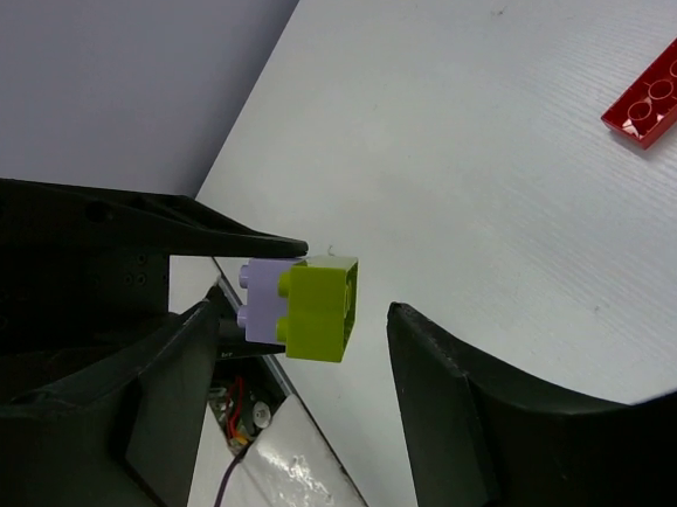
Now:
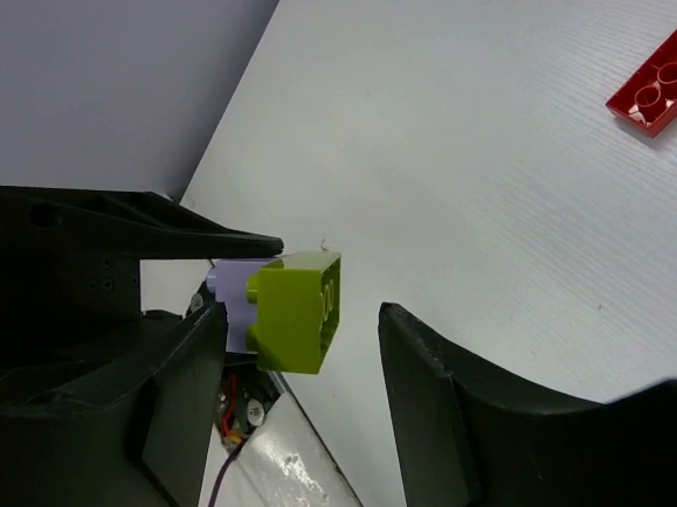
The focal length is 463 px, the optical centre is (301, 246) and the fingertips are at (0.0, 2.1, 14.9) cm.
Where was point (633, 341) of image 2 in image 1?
[628, 341]
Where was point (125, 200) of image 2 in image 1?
[163, 202]
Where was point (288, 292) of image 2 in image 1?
[317, 289]
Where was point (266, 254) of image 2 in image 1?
[291, 254]
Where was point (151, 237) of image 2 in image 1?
[191, 236]
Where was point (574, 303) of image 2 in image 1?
[572, 305]
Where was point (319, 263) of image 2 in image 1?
[343, 264]
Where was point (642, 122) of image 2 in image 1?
[635, 134]
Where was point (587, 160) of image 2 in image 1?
[584, 170]
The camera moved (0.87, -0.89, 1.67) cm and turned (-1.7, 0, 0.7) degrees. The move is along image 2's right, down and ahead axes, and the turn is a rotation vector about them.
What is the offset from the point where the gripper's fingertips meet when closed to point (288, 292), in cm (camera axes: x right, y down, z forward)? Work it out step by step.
Same point in image 1: (317, 289)
Lens distortion: small
With the camera's turn undone = (317, 289) rotated by (1.7, 0, -0.7) degrees = (317, 275)
Parallax in x = 317 − 288 = 29 px
Pixels from centre = 317 − 301 = 16 px
Depth = (focal length × move right − pixels from centre × move ahead) / parallax = (463 × 0.87 − 16 × 1.67) / 29 = (402.81 − 26.72) / 29 = 376.09 / 29 = 13.0 cm
Right of the camera = (x − centre x) × depth / focal length = (288 − 301) × 13.0 / 463 = -0.4 cm
Down from the camera = (y − centre y) × depth / focal length = (292 − 246) × 13.0 / 463 = 1.3 cm
From the fingertips = (right, down, depth) − fingertips = (-0.4, 1.3, 13.0) − (0.0, 2.1, 14.9) = (-0.4, -0.8, -1.9) cm
If I closed now, would that point be between the fingertips? no
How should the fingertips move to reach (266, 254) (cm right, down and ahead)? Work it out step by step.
Same point in image 1: (291, 254)
Lens distortion: small
With the camera's turn undone = (291, 254) rotated by (1.7, 0, -0.7) degrees = (291, 240)
Parallax in x = 291 − 266 = 25 px
Pixels from centre = 291 − 301 = -10 px
Depth = (focal length × move right − pixels from centre × move ahead) / parallax = (463 × 0.87 − (-10) × 1.67) / 25 = (402.81 − (-16.7)) / 25 = 419.51 / 25 = 16.8 cm
Right of the camera = (x − centre x) × depth / focal length = (266 − 301) × 16.8 / 463 = -1.3 cm
Down from the camera = (y − centre y) × depth / focal length = (254 − 246) × 16.8 / 463 = 0.3 cm
From the fingertips = (right, down, depth) − fingertips = (-1.3, 0.3, 16.8) − (0.0, 2.1, 14.9) = (-1.3, -1.8, 1.9) cm
If I closed now, would that point be between the fingertips? no
